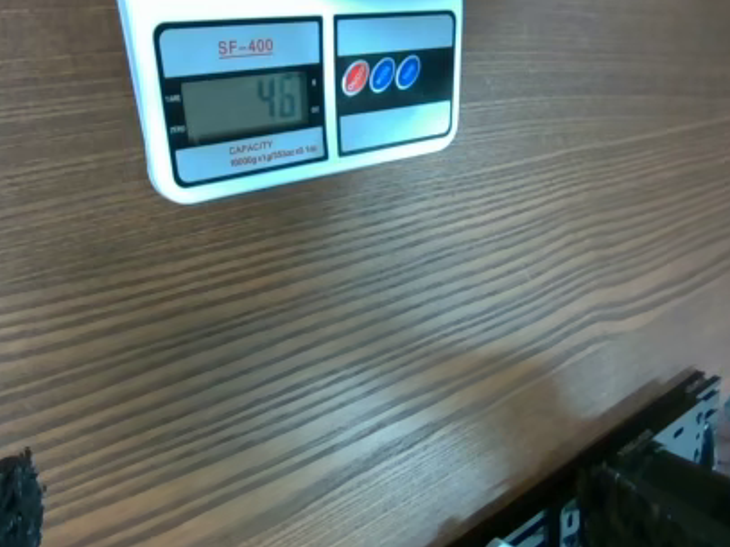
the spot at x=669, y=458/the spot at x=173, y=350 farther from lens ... The spot at x=669, y=458
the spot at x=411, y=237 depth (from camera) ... 30.0 cm
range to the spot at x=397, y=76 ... 25.3 cm
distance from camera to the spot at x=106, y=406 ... 21.8 cm
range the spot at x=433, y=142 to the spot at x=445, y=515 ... 22.6 cm
